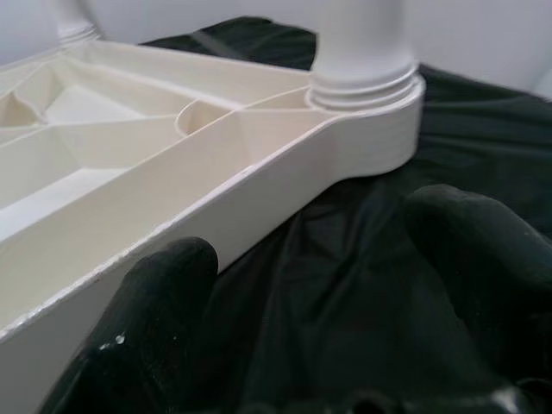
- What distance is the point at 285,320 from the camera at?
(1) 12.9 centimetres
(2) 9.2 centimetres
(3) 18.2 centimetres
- (1)
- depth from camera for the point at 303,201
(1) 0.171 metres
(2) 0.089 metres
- (1)
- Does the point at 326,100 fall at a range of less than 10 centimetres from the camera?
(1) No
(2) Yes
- (1)
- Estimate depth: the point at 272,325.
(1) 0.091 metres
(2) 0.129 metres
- (2)
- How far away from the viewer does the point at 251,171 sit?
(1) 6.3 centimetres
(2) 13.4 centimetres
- (2)
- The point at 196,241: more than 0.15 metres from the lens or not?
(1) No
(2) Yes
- (1)
